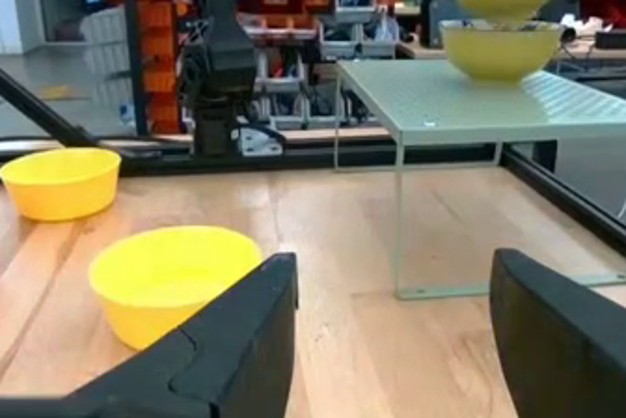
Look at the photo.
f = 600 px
**Question:** Estimate the physical length of the resting yellow bowl at pixel (496, 53) from the picture.
**Answer:** around 0.103 metres

